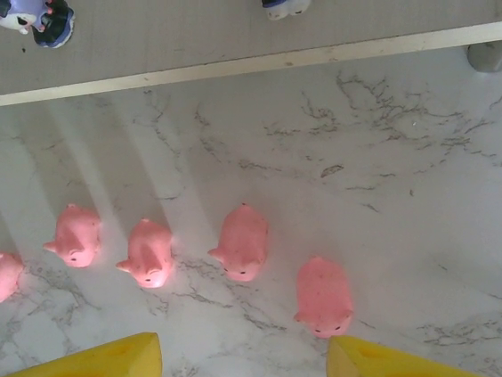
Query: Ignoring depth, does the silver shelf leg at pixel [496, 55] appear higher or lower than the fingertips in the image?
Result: The silver shelf leg at pixel [496, 55] is higher in the image.
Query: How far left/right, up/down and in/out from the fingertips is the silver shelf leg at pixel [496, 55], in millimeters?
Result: The move is 134 millimeters to the right, 73 millimeters up and 137 millimeters forward.
